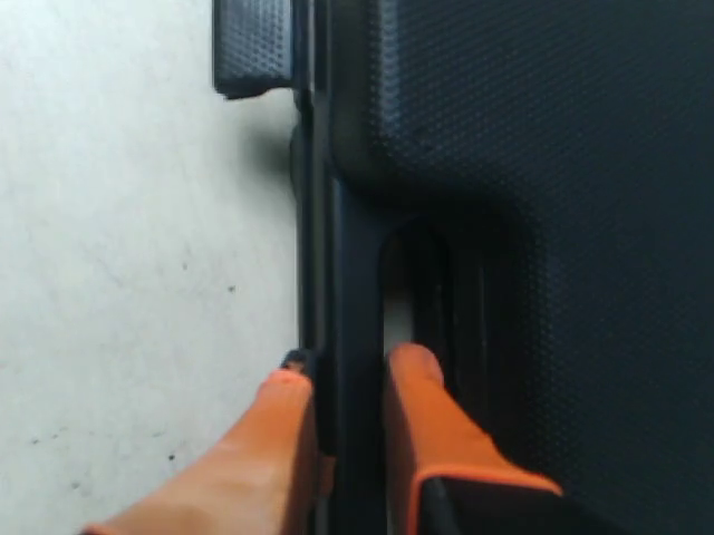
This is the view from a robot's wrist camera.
Q1. How much farther than the surface at x=508, y=502 is the surface at x=141, y=402 from the camera? Roughly is fine.
A1. About 0.09 m

Q2. Tell me the distance from the camera to the small latch at x=256, y=45. Roughly is fine.
A2. About 0.12 m

Q3. Does the surface at x=626, y=394 lie beyond 0.053 m of the camera? Yes or no?
A3. Yes

Q4. How far is the surface at x=112, y=285 from where the picture was taken? Roughly is fine.
A4. About 0.15 m

Q5. So how far away from us is the surface at x=544, y=83 in this picture? Roughly is fine.
A5. About 0.12 m

